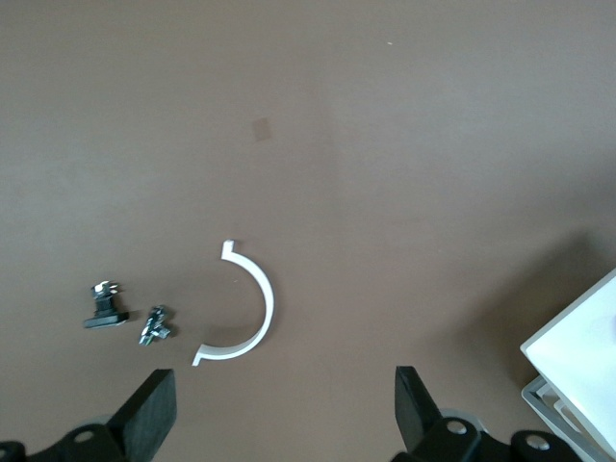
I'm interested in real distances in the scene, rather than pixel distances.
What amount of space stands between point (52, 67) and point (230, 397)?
544mm

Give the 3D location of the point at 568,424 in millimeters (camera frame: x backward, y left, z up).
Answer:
(-486, -338, -249)

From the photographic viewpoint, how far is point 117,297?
55.8cm

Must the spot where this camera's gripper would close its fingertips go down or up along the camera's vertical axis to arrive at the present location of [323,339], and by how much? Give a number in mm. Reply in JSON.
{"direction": "down", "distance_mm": 96}

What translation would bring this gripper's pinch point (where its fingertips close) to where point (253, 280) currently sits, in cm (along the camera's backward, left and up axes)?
(-39.3, 7.5, -0.5)

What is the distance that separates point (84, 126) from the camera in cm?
52.7

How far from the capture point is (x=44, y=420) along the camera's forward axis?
0.581 metres

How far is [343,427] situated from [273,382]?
0.133 meters

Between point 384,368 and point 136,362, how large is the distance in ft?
1.257

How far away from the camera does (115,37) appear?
20.18 inches

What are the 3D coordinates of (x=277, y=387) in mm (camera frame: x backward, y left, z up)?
(-578, 52, -236)

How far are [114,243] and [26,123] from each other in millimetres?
206

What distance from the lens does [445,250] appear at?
0.553 m

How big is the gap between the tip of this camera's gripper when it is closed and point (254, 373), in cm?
44.4

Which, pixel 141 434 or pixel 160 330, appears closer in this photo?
pixel 141 434

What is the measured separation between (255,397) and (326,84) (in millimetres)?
482

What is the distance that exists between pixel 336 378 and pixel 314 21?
52.3 cm

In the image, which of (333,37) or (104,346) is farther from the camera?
(104,346)

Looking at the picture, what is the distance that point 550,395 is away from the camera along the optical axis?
1.808 ft

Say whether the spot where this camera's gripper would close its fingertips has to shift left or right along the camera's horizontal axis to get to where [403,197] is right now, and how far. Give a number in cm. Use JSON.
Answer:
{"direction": "right", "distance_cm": 14.5}

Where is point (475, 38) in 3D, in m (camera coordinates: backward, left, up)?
(-0.516, -0.230, 0.275)

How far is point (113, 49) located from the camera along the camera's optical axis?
0.514 meters

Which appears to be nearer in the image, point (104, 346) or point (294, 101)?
point (294, 101)

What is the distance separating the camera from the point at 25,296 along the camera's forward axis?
55.7 centimetres

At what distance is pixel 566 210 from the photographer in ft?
1.795

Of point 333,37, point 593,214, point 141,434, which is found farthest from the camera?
point 593,214

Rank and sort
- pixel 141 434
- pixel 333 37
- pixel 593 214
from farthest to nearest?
1. pixel 593 214
2. pixel 333 37
3. pixel 141 434
